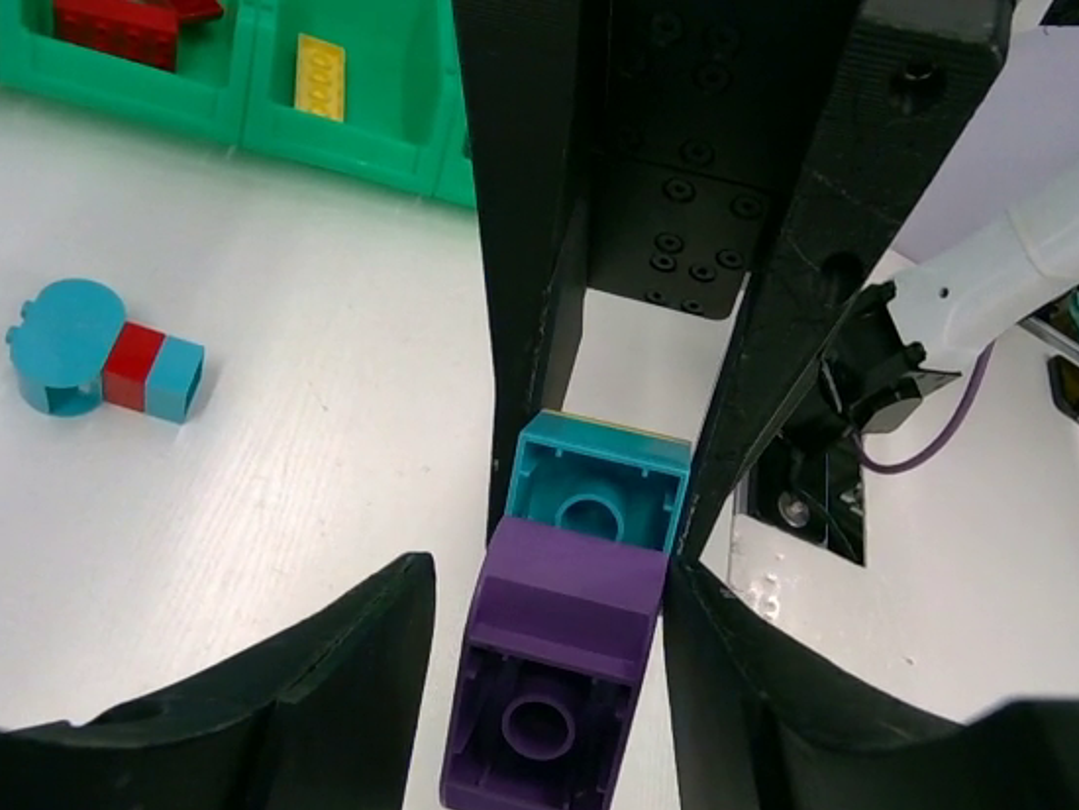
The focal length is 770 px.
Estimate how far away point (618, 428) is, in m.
0.15
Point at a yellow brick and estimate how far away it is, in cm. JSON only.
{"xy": [318, 59], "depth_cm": 52.6}
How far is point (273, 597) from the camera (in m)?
0.39
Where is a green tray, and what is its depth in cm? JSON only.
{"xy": [197, 99], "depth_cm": 43.5}
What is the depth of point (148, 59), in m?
0.46
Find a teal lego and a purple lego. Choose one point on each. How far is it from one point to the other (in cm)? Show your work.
Teal lego: at (593, 479), depth ≈ 14.1 cm
Purple lego: at (564, 612), depth ≈ 12.7 cm
Gap in the image plane ≈ 2.3 cm
Depth gap = 14.1 − 12.7 = 1.4 cm
Distance = √(gap in the image plane² + depth gap²) = √(2.3² + 1.4²) = 2.7 cm
